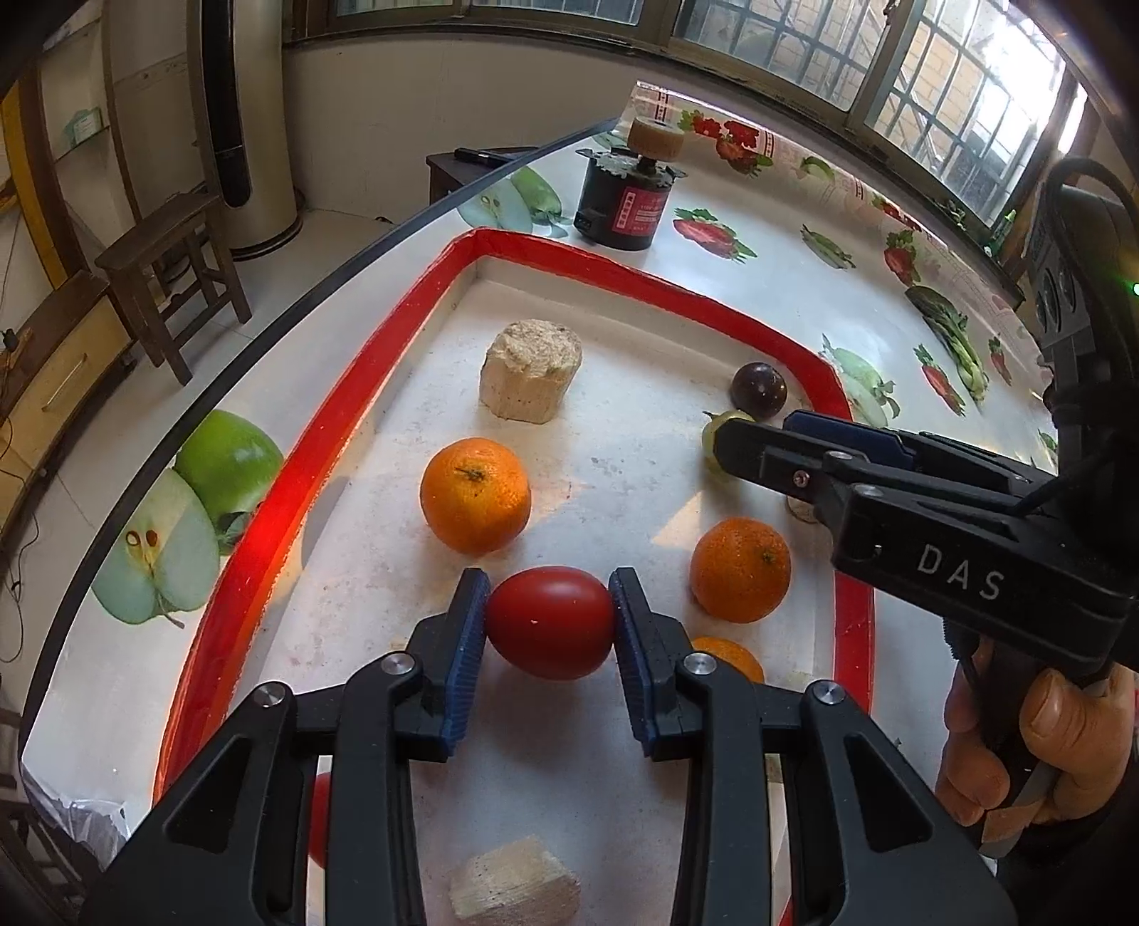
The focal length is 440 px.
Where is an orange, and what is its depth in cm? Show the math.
Pixel: (475, 494)
Endpoints: (455, 442), (496, 551)
Span in the image = √((496 - 455)² + (551 - 442)²) = 116 px
Real span ≈ 3.5 cm
Depth = focal length · real span / span in the image = 440 · 3.5 / 116 = 13.3 cm
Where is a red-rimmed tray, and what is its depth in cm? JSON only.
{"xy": [320, 456], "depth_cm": 12.7}
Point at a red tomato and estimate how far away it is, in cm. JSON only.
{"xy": [549, 622], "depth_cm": 10.1}
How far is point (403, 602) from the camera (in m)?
0.128
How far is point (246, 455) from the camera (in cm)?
13.2
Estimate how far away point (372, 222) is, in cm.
153.9
